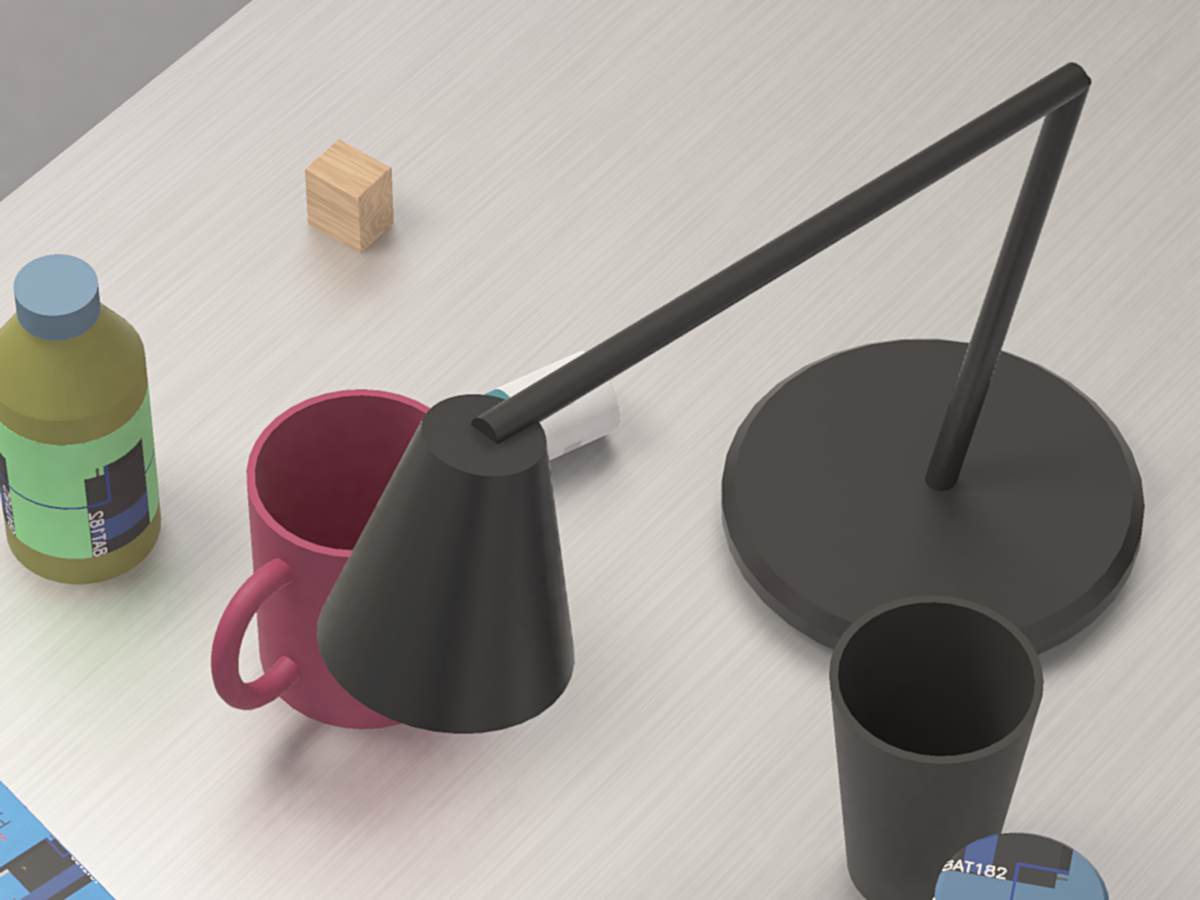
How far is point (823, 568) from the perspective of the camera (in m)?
1.725

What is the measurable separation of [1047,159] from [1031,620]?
0.561 feet

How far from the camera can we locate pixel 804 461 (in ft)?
5.772

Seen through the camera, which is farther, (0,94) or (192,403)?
(0,94)

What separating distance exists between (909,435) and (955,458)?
32 millimetres

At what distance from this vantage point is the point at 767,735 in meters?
1.696

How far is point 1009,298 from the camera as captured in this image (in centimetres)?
170.0

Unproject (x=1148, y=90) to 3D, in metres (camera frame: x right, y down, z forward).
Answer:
(0.225, -0.147, 1.918)

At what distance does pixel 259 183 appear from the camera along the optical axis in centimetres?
187.9

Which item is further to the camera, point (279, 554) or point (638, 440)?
point (638, 440)

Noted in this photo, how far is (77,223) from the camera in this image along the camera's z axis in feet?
6.113

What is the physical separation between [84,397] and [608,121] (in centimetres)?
32.0

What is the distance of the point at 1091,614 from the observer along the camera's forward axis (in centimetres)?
172.1

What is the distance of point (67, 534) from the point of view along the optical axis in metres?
1.719

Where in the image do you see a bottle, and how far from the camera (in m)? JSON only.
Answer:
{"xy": [74, 429], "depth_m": 1.676}

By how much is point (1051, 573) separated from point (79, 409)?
0.361m

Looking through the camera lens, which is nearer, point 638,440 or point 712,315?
point 712,315

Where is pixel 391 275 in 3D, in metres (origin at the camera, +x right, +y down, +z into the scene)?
(-0.082, -0.069, 1.846)

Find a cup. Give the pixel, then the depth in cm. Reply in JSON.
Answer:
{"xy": [930, 707], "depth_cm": 163.8}
